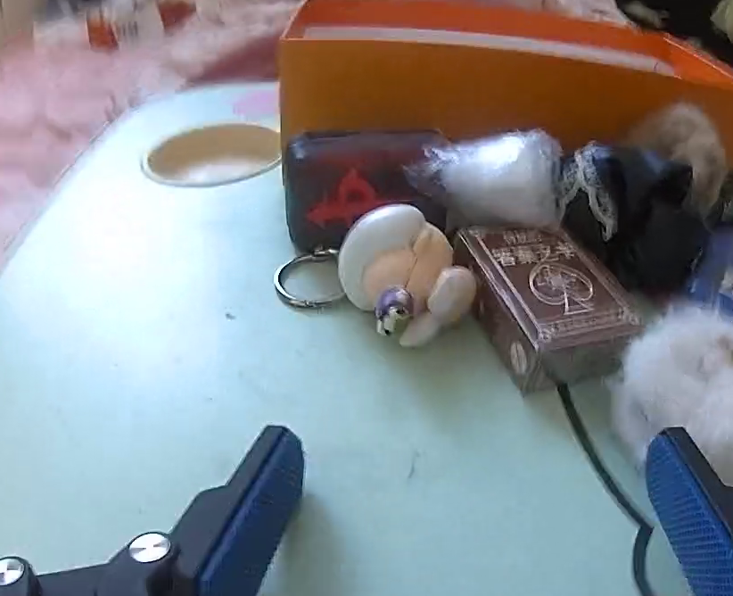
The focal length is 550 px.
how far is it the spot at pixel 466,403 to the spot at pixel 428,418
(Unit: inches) ~0.5 inches.
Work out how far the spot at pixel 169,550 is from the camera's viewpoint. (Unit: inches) ~2.9 inches.
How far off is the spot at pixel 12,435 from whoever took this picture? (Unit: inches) ~5.3 inches.
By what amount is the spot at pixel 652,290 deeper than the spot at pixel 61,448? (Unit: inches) ~1.8 inches.
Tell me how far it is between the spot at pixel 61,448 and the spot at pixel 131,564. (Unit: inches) ~3.2 inches.
